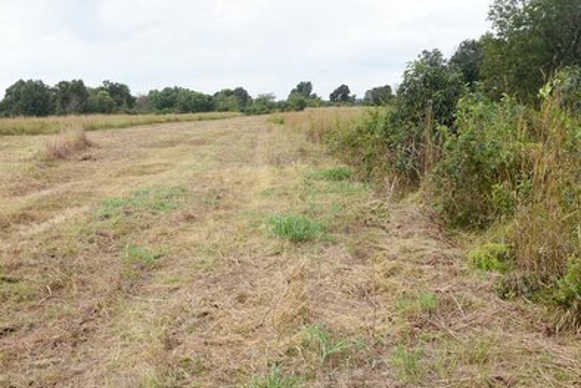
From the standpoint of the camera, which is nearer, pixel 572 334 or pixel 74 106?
pixel 572 334

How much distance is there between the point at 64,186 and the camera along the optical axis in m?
9.14

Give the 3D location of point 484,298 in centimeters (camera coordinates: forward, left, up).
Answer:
(400, -156, -87)

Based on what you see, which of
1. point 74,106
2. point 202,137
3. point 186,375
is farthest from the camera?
point 74,106

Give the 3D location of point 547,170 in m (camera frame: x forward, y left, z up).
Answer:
(4.71, -2.36, 0.19)

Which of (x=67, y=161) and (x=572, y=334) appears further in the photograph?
(x=67, y=161)

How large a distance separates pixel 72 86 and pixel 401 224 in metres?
49.9

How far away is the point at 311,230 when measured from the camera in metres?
5.68

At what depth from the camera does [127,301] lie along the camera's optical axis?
4111 millimetres

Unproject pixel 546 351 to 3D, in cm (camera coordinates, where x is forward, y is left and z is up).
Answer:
(317, -165, -104)

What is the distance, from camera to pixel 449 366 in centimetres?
304

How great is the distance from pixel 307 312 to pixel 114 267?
7.21 feet

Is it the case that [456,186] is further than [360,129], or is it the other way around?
[360,129]

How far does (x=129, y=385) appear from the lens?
2841mm

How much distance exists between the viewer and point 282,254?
5115 mm

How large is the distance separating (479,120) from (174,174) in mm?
6375

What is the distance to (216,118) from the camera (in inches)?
1800

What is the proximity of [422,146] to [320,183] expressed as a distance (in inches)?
71.5

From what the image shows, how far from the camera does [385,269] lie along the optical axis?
4.60 meters

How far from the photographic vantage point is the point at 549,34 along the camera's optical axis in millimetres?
29684

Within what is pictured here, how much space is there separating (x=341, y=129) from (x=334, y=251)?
31.6ft

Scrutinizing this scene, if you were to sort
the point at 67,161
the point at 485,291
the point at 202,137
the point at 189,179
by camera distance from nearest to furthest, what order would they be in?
the point at 485,291 < the point at 189,179 < the point at 67,161 < the point at 202,137

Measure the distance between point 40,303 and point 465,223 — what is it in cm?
468
